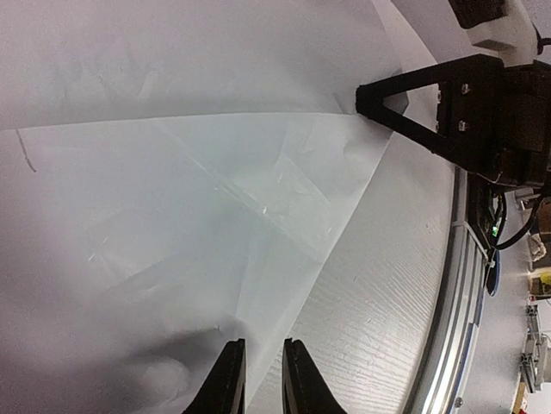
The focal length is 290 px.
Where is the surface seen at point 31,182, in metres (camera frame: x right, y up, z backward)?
(-0.090, 0.007, -0.086)

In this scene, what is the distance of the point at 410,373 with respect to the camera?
0.188m

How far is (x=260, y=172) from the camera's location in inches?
5.67

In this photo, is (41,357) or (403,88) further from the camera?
(403,88)

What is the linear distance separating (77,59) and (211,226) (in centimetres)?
10.0

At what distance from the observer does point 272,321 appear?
0.433ft

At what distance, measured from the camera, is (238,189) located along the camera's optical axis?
136 mm

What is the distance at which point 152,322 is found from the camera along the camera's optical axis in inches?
4.05

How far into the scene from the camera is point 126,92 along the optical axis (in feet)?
0.374

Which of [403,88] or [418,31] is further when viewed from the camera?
[418,31]

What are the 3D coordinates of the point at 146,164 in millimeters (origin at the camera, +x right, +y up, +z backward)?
(-50, 16, -114)

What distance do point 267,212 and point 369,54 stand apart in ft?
0.642

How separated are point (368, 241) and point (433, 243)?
100 millimetres

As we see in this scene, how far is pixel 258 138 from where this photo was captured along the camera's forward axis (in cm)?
14.8

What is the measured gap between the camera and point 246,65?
0.154m

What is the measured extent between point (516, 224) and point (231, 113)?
634 millimetres

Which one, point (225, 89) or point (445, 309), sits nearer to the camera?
point (225, 89)

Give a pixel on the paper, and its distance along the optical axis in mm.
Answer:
(172, 216), 116 mm
